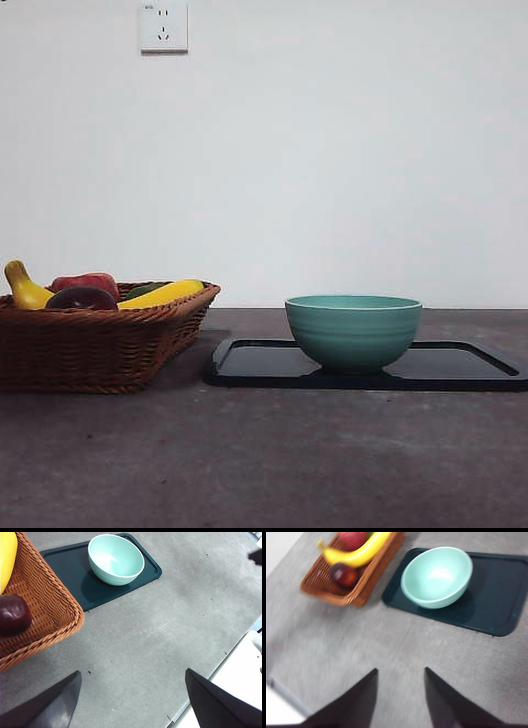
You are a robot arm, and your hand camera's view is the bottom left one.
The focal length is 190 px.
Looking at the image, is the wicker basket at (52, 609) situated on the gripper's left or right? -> The answer is left.
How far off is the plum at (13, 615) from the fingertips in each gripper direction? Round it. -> 6 in to the left, 0 in up and 5 in forward in the hand's frame.
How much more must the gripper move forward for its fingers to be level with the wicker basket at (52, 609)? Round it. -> It's 8 in.
